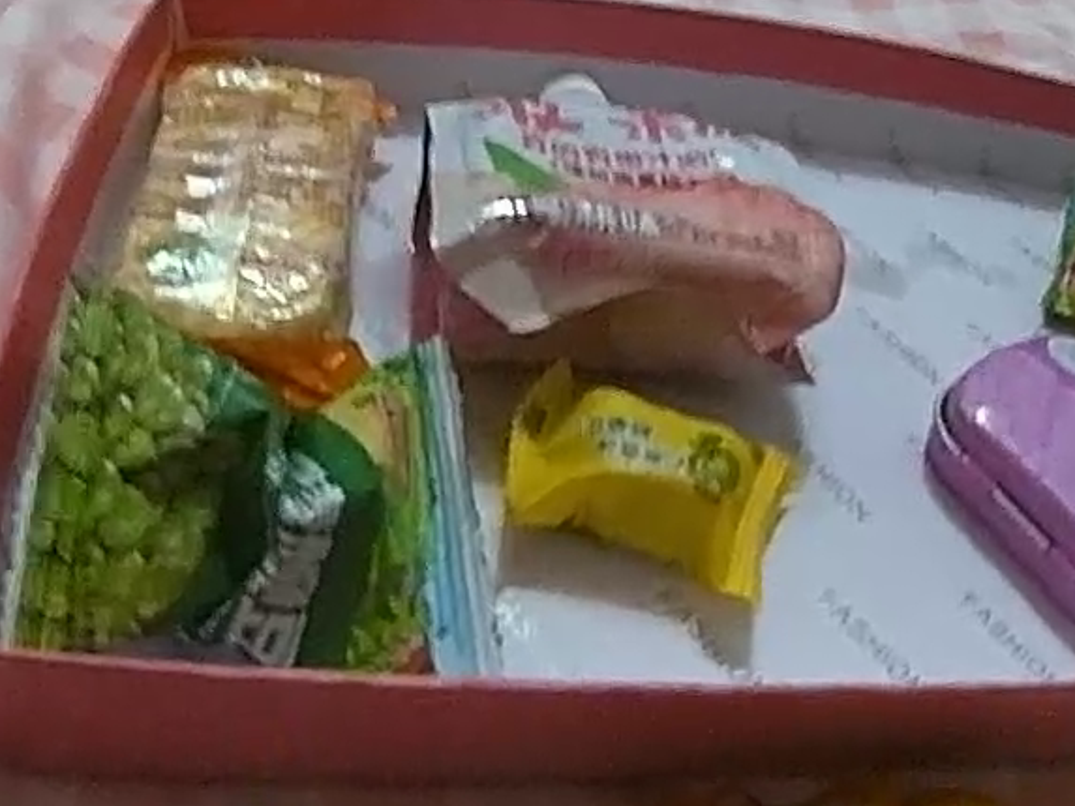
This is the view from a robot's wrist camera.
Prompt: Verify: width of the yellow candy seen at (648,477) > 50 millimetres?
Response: Nope

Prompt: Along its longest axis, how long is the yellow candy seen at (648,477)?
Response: Approx. 43 millimetres

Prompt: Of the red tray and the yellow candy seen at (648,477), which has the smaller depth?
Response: The red tray

